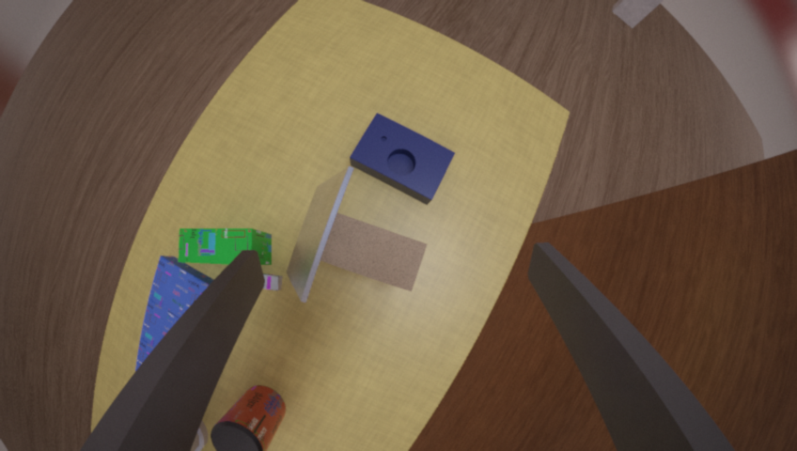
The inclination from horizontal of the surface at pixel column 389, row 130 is 0 degrees.
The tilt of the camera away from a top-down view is 9 degrees.
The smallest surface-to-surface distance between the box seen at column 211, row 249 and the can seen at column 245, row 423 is 0.175m.
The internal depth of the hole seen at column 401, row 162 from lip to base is 0.020m.
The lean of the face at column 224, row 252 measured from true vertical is 90 degrees.
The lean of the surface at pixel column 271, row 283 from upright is 90 degrees.
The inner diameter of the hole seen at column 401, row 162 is 0.037m.
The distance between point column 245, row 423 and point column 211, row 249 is 0.203m.
